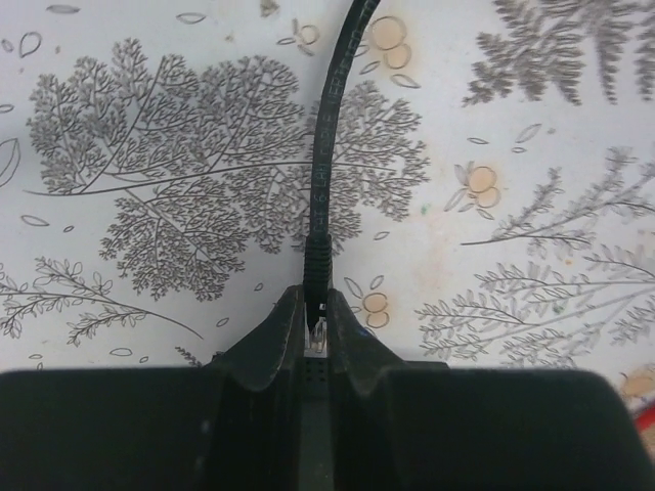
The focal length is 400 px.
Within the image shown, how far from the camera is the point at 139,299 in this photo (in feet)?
0.50

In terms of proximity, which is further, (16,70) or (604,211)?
(604,211)

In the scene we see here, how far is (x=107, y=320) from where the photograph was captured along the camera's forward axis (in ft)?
0.51

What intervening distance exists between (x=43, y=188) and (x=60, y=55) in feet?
0.14

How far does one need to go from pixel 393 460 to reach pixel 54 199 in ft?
0.47

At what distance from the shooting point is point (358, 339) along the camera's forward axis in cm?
9.4

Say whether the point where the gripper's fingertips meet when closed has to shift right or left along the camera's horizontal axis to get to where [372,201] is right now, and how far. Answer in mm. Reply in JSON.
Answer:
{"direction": "right", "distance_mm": 20}

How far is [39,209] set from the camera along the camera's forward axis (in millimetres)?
138

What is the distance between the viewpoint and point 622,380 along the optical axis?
0.606ft

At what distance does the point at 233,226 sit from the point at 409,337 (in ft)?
0.28

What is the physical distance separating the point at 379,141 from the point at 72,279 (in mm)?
123

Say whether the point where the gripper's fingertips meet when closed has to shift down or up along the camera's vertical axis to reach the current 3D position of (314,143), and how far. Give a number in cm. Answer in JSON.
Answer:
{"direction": "up", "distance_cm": 5.3}

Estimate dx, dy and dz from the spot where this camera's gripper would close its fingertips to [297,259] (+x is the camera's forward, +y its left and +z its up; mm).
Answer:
(2, 7, 14)

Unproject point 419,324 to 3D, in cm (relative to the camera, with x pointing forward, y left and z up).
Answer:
(16.6, -4.1, -3.1)

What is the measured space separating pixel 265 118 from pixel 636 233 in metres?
0.15

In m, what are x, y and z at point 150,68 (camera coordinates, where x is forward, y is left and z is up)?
(0.124, 0.053, 0.057)

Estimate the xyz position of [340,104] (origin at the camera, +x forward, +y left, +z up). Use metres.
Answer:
(0.132, -0.007, 0.047)

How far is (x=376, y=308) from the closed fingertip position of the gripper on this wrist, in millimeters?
28

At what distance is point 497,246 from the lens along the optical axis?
15.5cm

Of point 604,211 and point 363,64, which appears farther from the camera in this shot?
point 604,211

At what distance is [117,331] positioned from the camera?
0.518 feet

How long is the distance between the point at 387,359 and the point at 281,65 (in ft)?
0.31

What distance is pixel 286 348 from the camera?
88 millimetres

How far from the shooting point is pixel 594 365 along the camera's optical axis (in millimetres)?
180
